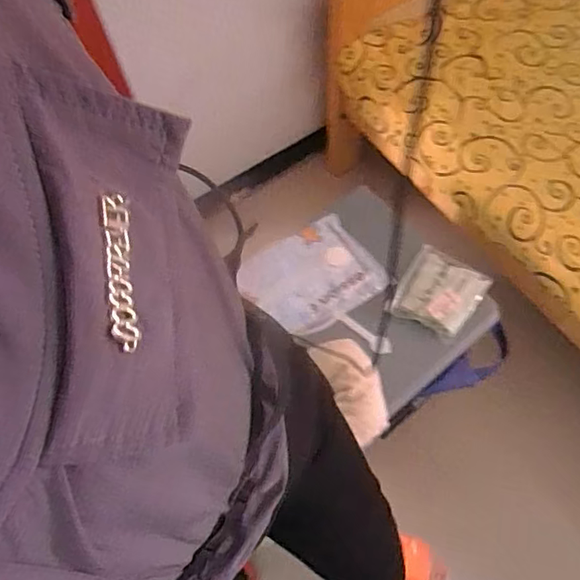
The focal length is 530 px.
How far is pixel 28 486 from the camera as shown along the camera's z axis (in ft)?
0.516

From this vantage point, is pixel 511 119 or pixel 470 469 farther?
pixel 470 469

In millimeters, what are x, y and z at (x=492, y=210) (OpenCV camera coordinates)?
(409, -161, 1050)

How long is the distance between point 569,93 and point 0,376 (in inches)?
53.70

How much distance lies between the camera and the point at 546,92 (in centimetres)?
120.1

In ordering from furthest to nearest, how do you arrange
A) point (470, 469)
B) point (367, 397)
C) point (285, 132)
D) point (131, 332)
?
point (285, 132), point (470, 469), point (367, 397), point (131, 332)

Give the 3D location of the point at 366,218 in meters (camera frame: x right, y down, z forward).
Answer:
(0.174, -0.161, 1.192)

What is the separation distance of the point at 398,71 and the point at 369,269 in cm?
52.7

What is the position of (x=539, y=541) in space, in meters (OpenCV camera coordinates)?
(0.580, 0.582, 1.204)

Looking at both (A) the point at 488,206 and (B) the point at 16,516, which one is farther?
(A) the point at 488,206

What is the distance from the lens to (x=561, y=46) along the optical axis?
4.115 feet

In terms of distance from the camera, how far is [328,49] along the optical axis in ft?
4.262

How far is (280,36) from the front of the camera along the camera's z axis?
49.76 inches

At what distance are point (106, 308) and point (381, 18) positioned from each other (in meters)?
1.324

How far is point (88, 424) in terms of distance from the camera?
0.157 meters

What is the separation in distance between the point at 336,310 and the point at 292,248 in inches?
5.69

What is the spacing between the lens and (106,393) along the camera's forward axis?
158 mm

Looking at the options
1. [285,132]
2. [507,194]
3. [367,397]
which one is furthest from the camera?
[285,132]

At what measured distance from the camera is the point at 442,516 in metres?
1.301

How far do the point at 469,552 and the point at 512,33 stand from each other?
49.89 inches

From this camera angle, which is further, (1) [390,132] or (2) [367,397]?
(1) [390,132]

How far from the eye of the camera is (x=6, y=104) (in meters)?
0.139

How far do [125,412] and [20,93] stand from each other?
9.4 cm
